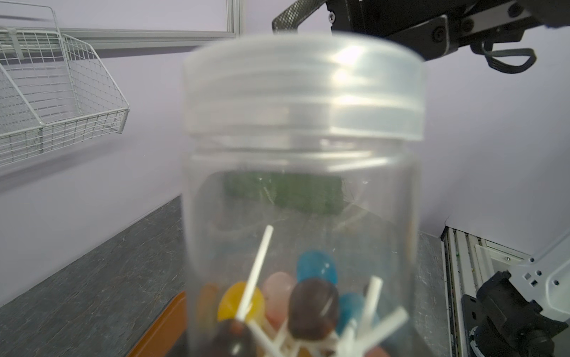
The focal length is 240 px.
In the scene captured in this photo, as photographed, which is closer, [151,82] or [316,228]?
[316,228]

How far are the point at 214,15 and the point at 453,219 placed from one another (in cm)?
86.0

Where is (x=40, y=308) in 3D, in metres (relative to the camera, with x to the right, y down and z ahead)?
(-0.416, 0.205, 0.432)

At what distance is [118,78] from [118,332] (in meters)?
0.448

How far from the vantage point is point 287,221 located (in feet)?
0.305

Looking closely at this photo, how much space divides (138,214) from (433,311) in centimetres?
70.2

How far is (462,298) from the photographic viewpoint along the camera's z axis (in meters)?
0.491

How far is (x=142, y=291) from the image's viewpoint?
46.6 cm

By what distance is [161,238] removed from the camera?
573 millimetres

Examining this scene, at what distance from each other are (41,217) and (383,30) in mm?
631

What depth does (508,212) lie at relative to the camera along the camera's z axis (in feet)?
1.942

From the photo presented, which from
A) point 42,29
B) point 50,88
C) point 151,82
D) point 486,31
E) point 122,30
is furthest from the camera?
point 151,82

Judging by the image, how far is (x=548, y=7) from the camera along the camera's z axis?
0.062 m

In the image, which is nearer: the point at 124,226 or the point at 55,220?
the point at 55,220

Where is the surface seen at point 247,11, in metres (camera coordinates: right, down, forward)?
(-0.115, -0.477, 0.703)

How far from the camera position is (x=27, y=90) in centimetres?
38.8

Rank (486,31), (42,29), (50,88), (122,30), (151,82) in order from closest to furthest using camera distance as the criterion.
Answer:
(486,31)
(42,29)
(50,88)
(122,30)
(151,82)

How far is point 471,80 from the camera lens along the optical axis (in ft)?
1.687

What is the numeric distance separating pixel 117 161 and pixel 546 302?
776 millimetres

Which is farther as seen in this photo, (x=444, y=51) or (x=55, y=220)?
(x=55, y=220)

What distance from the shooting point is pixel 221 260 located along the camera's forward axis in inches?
3.53

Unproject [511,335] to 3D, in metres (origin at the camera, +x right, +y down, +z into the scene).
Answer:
(0.306, 0.197, 0.322)

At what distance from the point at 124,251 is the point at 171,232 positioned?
0.317ft
